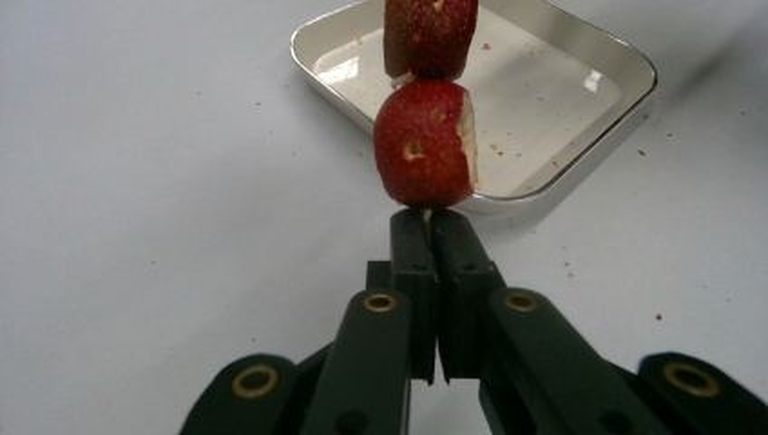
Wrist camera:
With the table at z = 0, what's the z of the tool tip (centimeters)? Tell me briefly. The tool tip's height over the table is 3.8 centimetres.
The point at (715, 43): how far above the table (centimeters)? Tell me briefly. Relative to the table, the height of the point at (715, 43) is 0.0 centimetres.
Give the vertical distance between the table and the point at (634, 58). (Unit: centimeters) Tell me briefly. Relative to the table, the height of the point at (634, 58) is 1.6 centimetres.
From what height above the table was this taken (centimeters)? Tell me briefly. The lens's height over the table is 13.6 centimetres.
